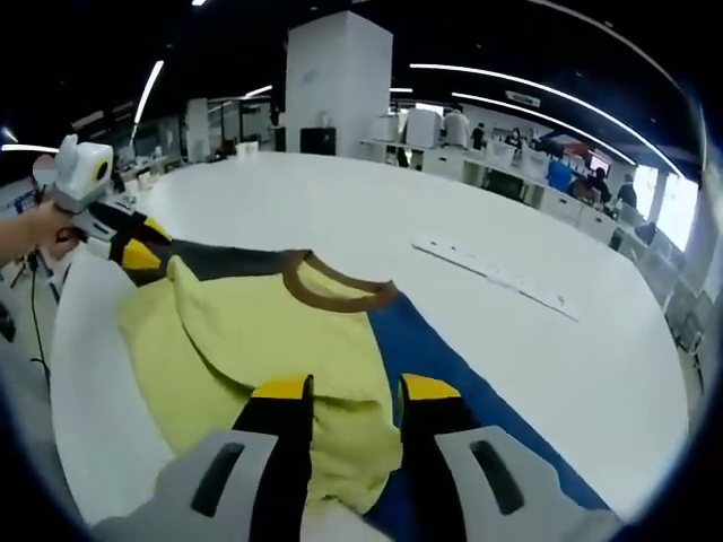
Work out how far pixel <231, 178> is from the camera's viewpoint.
~72.7 cm
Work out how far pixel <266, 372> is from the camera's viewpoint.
~17.2 cm
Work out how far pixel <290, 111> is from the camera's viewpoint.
~257.3 cm
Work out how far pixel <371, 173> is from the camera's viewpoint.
~77.4 cm
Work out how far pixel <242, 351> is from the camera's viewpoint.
~18.4 cm
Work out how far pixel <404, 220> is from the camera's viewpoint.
~44.2 cm
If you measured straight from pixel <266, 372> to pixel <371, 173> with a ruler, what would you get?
~74.5 cm
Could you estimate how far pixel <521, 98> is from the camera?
~346.2 cm
